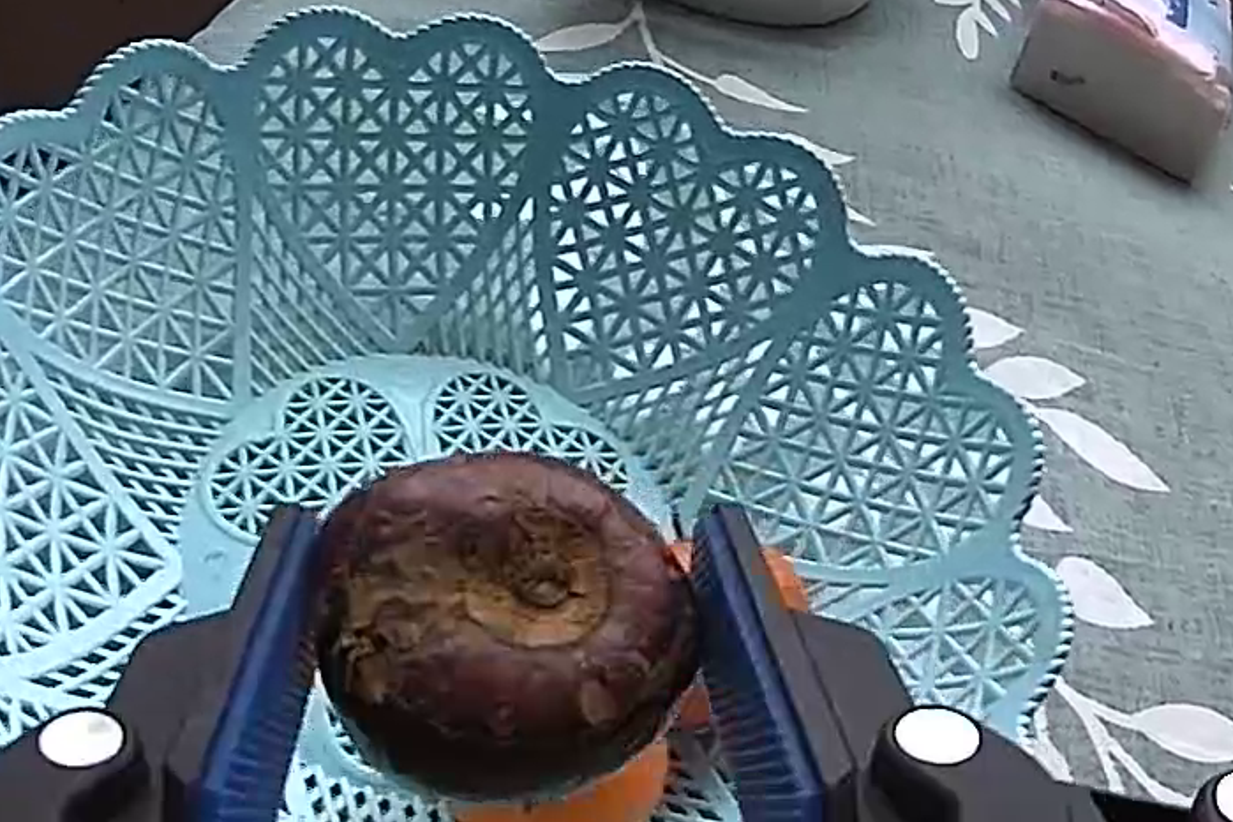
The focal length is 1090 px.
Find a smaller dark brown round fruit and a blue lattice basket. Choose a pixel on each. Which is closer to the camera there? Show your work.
Smaller dark brown round fruit: at (507, 632), depth ≈ 10.2 cm
Blue lattice basket: at (203, 297), depth ≈ 23.1 cm
Comparison: 10.2 < 23.1
Closer to the camera: smaller dark brown round fruit
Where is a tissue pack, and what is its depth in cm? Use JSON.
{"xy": [1124, 43], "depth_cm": 37.4}
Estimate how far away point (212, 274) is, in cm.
23.3
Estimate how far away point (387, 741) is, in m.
0.100
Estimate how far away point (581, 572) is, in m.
0.109
